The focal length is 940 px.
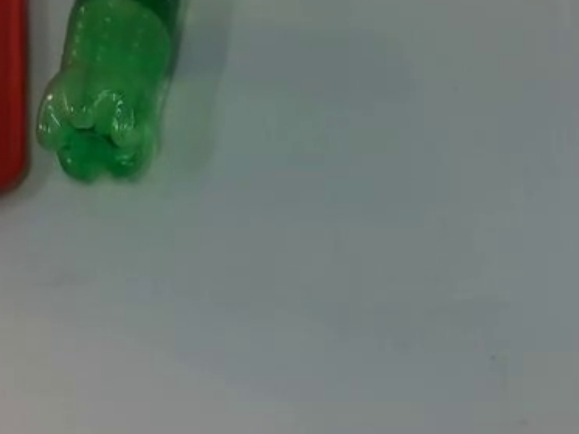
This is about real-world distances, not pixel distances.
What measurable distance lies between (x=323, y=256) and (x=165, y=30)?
0.171 m

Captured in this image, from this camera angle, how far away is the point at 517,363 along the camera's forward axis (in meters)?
0.440

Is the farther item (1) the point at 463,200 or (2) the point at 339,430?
(1) the point at 463,200

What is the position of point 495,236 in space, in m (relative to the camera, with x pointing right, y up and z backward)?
(0.108, -0.010, -0.492)

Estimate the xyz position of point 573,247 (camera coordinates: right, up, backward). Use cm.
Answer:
(14.7, -1.6, -48.6)

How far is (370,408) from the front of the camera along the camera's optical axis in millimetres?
427

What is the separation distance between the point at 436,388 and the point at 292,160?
0.166 m

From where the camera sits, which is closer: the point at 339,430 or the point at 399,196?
the point at 339,430

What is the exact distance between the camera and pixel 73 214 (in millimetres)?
514

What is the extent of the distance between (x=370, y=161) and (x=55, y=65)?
210 millimetres

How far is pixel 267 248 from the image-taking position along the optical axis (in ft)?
1.615

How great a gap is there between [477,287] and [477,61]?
179 mm

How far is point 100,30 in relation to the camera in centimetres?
53.2

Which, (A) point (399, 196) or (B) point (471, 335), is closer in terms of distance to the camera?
(B) point (471, 335)

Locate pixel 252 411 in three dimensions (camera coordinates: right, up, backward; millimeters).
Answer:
(-17, -89, -428)

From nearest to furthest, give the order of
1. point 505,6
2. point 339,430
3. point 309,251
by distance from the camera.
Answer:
1. point 339,430
2. point 309,251
3. point 505,6

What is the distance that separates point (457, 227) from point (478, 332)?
68mm

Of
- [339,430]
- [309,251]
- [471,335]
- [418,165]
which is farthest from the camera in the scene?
[418,165]

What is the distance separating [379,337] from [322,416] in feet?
0.168

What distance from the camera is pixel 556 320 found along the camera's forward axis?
0.456 metres

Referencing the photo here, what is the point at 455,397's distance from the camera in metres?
0.429

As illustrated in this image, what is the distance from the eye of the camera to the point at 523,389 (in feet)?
1.412

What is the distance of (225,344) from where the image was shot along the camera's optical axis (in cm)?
45.3
